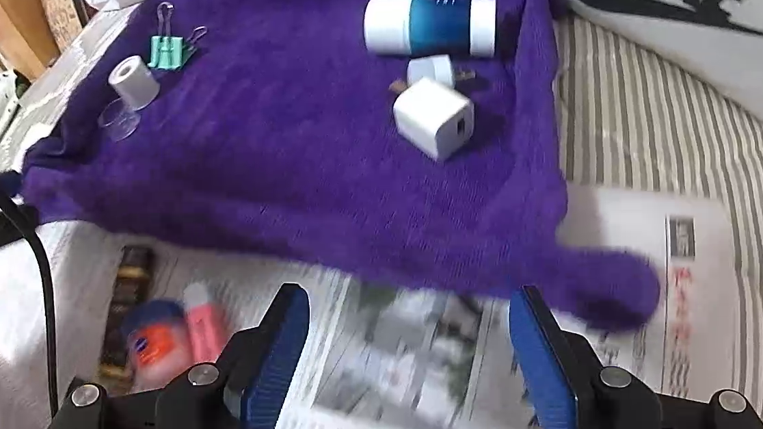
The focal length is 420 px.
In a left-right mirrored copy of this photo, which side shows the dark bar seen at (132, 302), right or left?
right
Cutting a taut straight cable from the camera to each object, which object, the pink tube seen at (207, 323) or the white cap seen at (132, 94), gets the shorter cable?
the pink tube
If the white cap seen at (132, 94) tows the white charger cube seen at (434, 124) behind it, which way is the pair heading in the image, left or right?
left
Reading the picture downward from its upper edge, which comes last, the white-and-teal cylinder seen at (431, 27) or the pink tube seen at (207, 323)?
the pink tube
